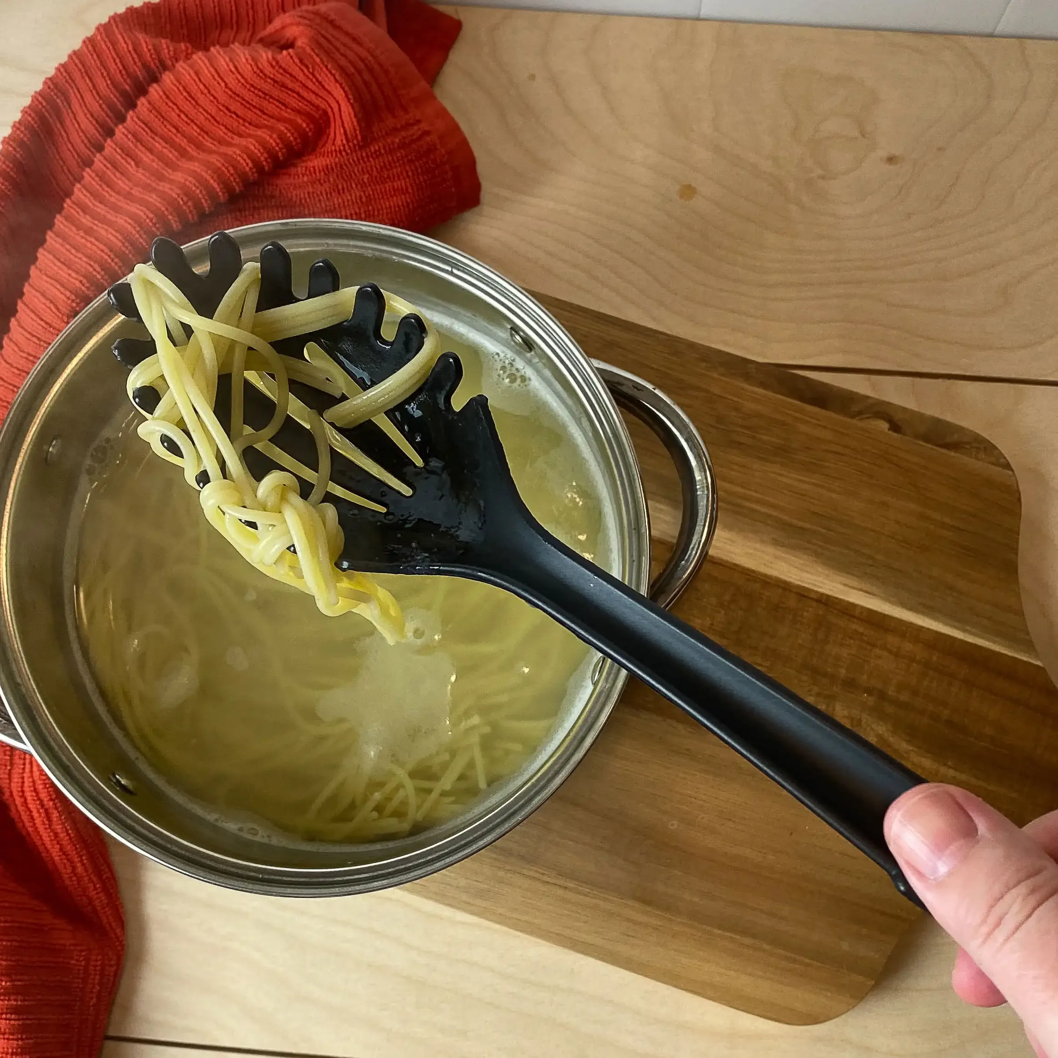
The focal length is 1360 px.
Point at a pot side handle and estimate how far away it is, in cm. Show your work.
Pixel: (687, 470)
Opposite edges: (642, 379), (693, 576)
Span in pixels = √((693 - 642)² + (576 - 379)²) = 203 px
True span ≈ 6.8 cm
Depth = focal length · true span / span in pixels = 1360 · 6.8 / 203 = 45.6 cm
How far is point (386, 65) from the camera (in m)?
0.550
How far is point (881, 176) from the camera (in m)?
0.586
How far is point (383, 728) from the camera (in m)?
0.496
